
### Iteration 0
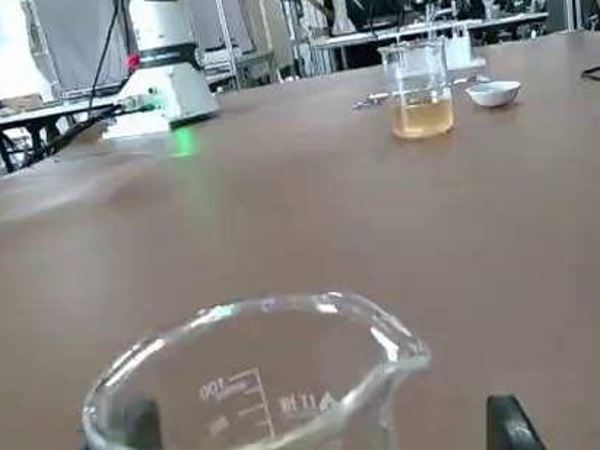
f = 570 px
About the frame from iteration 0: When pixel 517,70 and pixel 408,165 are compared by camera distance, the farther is pixel 517,70.

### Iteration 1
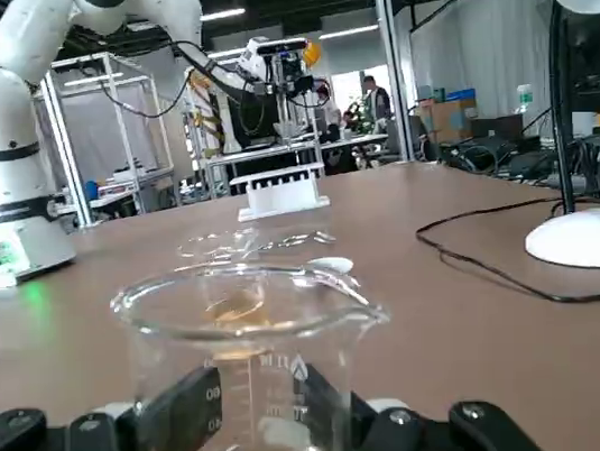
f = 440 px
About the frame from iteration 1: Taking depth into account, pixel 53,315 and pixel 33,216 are 34.2 centimeters apart.
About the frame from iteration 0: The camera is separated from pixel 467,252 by 30.8 centimeters.

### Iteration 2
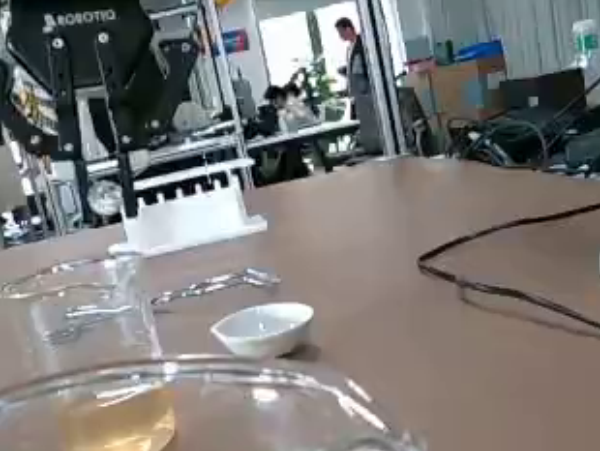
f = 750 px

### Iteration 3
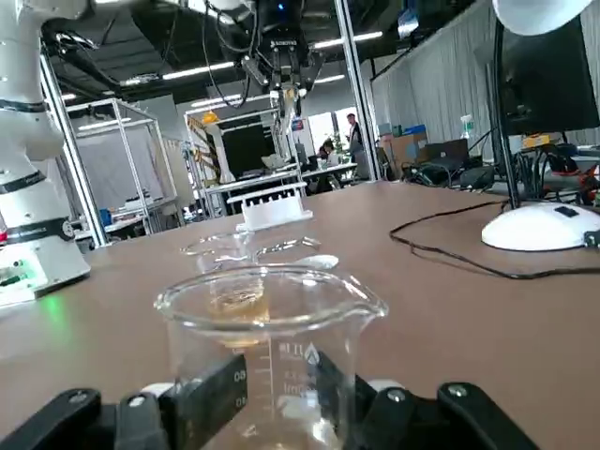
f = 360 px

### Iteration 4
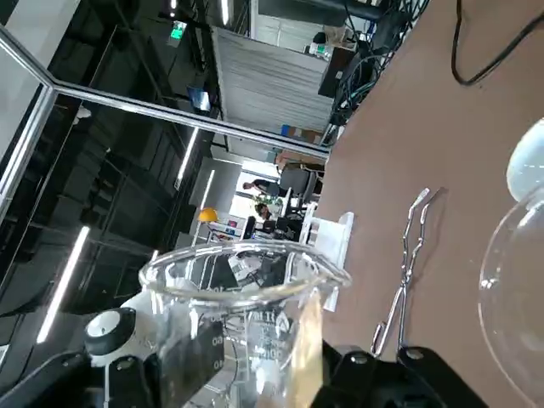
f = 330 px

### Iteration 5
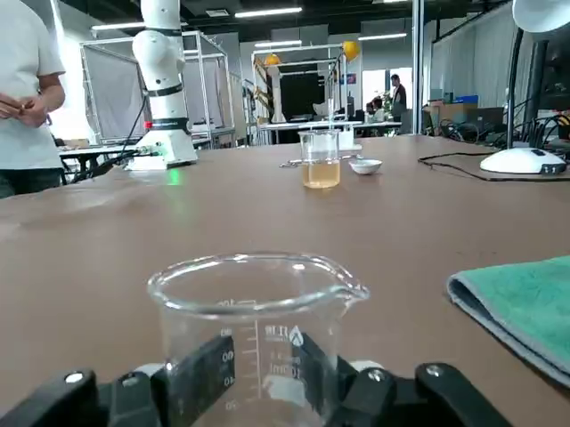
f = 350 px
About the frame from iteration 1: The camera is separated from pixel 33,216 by 83.8 centimeters.
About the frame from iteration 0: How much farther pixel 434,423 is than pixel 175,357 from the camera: 4.4 centimeters.
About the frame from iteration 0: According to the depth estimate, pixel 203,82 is 116.9 centimeters from the camera.
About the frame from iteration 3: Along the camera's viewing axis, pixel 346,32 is 141.4 centimeters out.
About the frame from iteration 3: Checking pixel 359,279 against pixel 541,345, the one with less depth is pixel 541,345.
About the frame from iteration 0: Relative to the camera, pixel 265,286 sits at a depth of 32.5 centimeters.
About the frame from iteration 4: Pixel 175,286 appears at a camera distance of 13.1 centimeters.
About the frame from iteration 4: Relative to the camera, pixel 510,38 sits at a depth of 32.7 centimeters.
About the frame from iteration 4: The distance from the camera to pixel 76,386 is 9.3 centimeters.
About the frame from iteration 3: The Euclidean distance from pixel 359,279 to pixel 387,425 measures 35.8 centimeters.
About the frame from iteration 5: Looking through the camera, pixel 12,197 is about 75.0 centimeters away.
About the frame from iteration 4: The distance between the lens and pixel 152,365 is 9.9 centimeters.
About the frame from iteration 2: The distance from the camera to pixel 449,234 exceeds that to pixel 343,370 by 31.0 centimeters.
